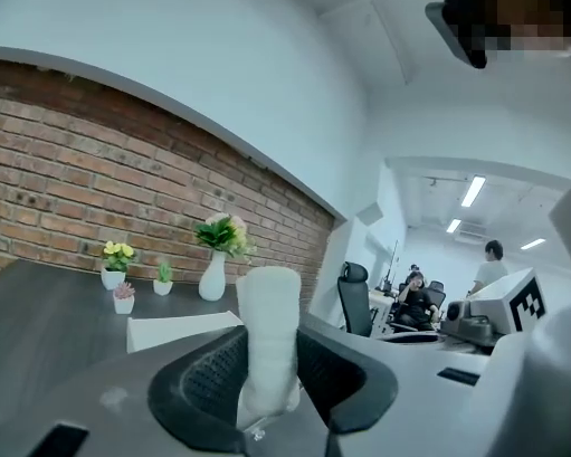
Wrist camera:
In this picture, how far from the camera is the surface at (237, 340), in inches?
Approx. 2.9 inches
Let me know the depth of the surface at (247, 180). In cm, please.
Approx. 86.3 centimeters
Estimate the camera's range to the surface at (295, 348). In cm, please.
Approx. 8.4 centimeters
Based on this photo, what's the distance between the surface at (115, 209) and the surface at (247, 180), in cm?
Approx. 61.5 centimeters
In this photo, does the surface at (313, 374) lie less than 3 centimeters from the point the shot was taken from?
No
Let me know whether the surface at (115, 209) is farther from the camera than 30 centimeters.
Yes
